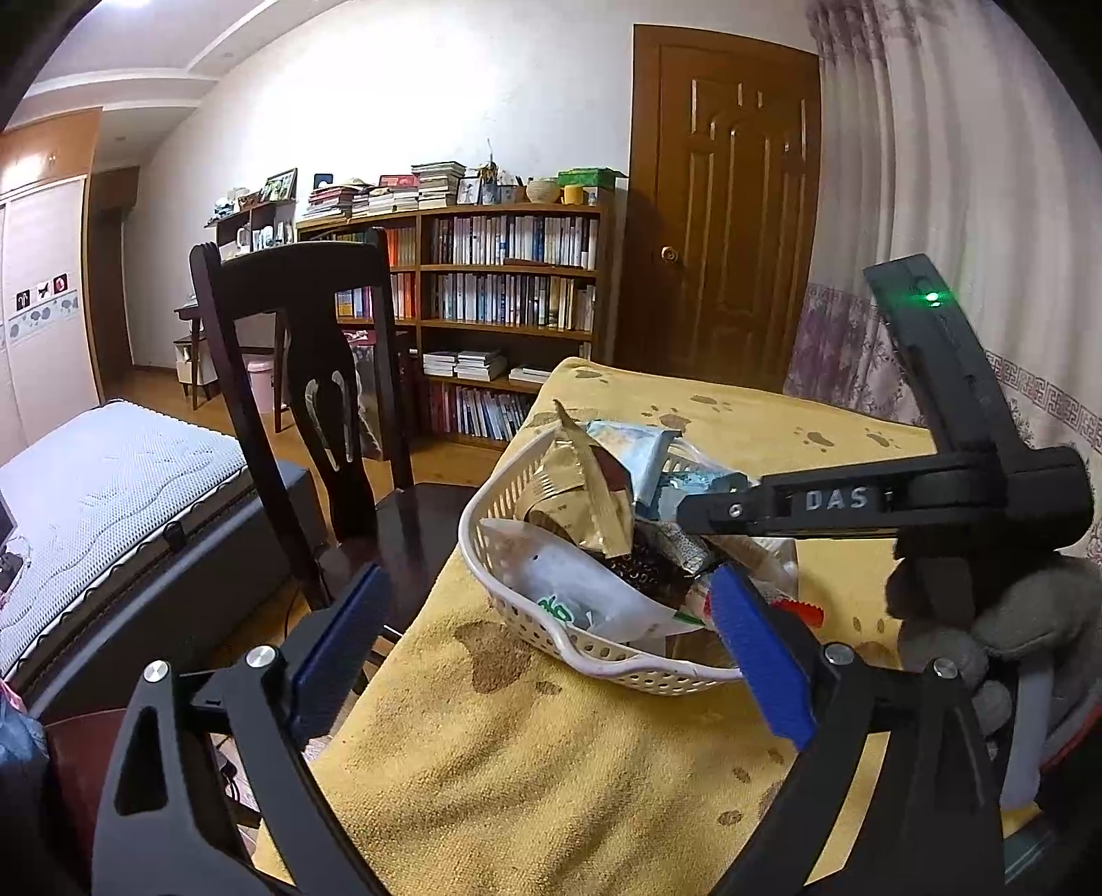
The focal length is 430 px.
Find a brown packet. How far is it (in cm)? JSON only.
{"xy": [576, 495], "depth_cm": 17.0}
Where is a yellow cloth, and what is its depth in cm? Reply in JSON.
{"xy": [483, 766], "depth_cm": 14.2}
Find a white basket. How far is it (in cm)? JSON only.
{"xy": [495, 502], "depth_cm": 21.5}
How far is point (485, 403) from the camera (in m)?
1.934
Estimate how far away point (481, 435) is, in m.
2.008
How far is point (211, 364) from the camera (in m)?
2.383
